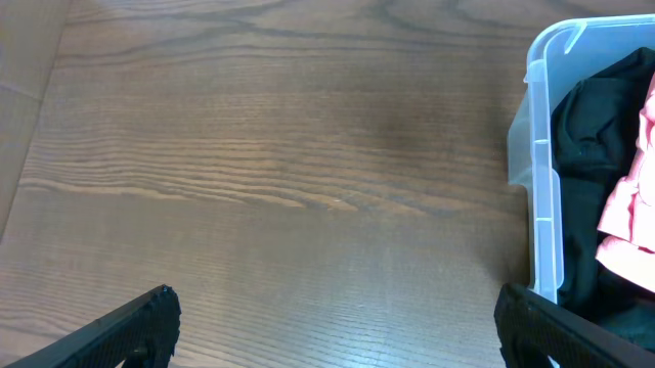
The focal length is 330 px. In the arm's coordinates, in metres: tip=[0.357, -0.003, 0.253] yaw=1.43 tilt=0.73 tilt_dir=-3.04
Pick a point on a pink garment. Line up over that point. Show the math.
Pink garment: at (626, 249)
Spot straight below the gripper: (382, 278)
Error right in the image ≈ 0.174 m
Error up in the image ≈ 0.023 m
Image right, in the arm's axes = (cos(yaw), sin(yaw)) = (cos(1.43), sin(1.43)) = (0.140, 0.990)
Image up, in the arm's axes = (-sin(yaw), cos(yaw)) = (-0.990, 0.140)
Move = error right × image right + error up × image up = 0.174 × (0.140, 0.990) + 0.023 × (-0.990, 0.140) = (0.002, 0.175) m
Target = tip + move = (0.357, -0.003) + (0.002, 0.175) = (0.359, 0.172) m
Distance to move = √(0.002² + 0.175²) = 0.175 m
Lined up before moving (within 0.02 m)? 0.175 ≥ 0.02, so no
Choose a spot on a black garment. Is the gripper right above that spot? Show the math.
Black garment: at (595, 119)
Spot straight below the gripper: (382, 278)
Error right in the image ≈ 0.170 m
Error up in the image ≈ 0.121 m
Image right, in the arm's axes = (cos(yaw), sin(yaw)) = (cos(1.43), sin(1.43)) = (0.140, 0.990)
Image up, in the arm's axes = (-sin(yaw), cos(yaw)) = (-0.990, 0.140)
Move = error right × image right + error up × image up = 0.170 × (0.140, 0.990) + 0.121 × (-0.990, 0.140) = (-0.096, 0.185) m
Target = tip + move = (0.357, -0.003) + (-0.096, 0.185) = (0.261, 0.182) m
Distance to move = √((-0.096)² + 0.185²) = 0.208 m
Lined up (within 0.02 m)? 0.208 ≥ 0.02, so no
